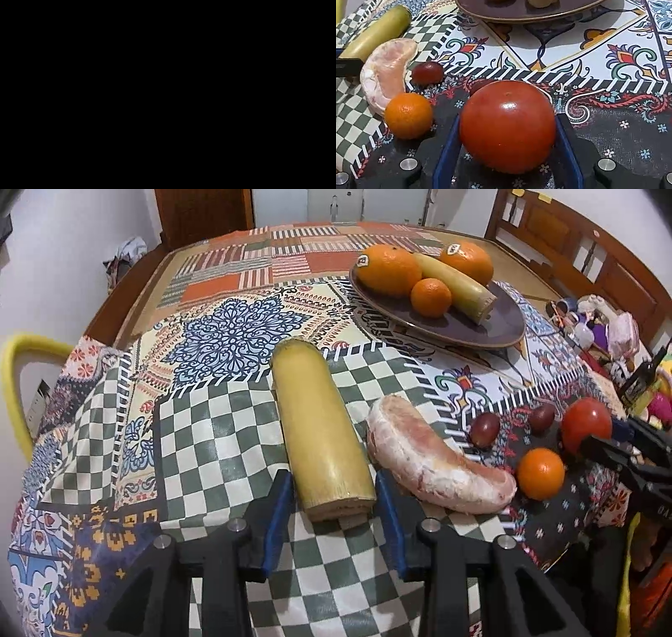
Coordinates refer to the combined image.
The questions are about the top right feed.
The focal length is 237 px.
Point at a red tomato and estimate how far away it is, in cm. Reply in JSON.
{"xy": [507, 125], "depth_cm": 9.7}
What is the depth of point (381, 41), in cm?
24.4
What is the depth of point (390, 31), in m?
0.255
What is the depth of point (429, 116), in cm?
14.5
